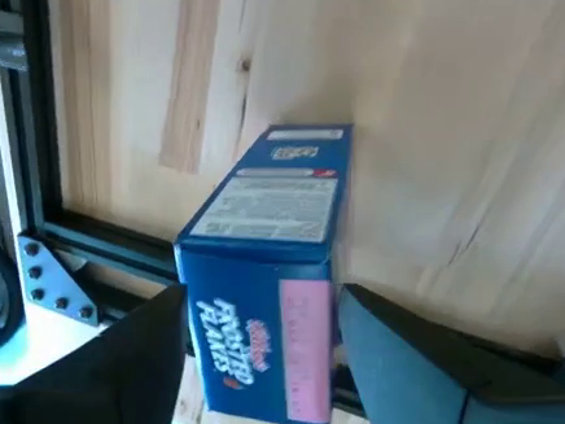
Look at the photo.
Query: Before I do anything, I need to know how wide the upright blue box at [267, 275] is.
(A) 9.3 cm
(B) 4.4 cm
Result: (B)
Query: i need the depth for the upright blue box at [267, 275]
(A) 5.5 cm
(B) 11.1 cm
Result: (B)
